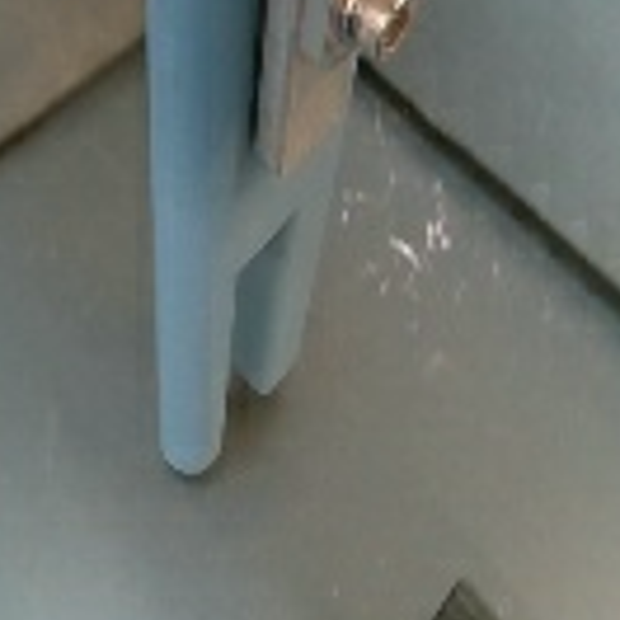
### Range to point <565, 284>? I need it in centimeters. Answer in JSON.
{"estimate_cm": 29.4}

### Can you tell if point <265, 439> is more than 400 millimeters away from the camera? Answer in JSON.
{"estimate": false}

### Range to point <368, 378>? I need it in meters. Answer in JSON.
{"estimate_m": 0.266}

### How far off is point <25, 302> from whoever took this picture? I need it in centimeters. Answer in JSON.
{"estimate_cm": 26.0}

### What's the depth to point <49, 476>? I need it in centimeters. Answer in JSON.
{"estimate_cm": 23.4}

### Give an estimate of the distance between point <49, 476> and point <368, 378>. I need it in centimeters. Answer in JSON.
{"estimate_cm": 11.2}

